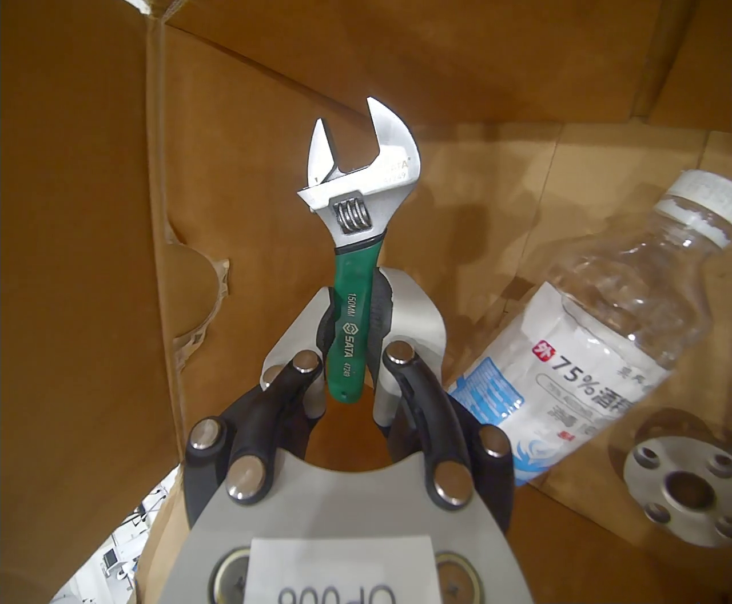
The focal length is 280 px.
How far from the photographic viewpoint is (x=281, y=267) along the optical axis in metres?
0.176

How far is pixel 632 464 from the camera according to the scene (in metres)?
0.121

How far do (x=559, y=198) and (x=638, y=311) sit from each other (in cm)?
7.6

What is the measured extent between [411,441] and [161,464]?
0.521 ft

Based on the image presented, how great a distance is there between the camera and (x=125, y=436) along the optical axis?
0.413ft

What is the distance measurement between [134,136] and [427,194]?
0.160 m

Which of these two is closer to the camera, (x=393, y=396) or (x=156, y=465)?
(x=393, y=396)

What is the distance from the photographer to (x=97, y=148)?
9.2 cm

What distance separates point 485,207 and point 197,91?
0.159 metres

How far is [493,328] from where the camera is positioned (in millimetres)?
174

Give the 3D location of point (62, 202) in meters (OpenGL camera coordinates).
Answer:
(-0.100, 0.031, -0.088)

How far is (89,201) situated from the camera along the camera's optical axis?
0.313 feet

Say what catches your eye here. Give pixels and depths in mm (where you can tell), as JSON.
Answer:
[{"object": "clear bottle", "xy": [600, 342]}, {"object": "green-handled adjustable wrench", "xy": [359, 189], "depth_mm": 104}]

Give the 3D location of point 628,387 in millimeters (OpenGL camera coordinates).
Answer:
(100, -35, -92)

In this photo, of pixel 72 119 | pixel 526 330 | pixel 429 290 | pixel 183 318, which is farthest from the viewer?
pixel 429 290

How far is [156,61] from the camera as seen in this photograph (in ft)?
0.319

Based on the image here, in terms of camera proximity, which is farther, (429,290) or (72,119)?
(429,290)

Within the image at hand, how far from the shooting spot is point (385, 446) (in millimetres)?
190
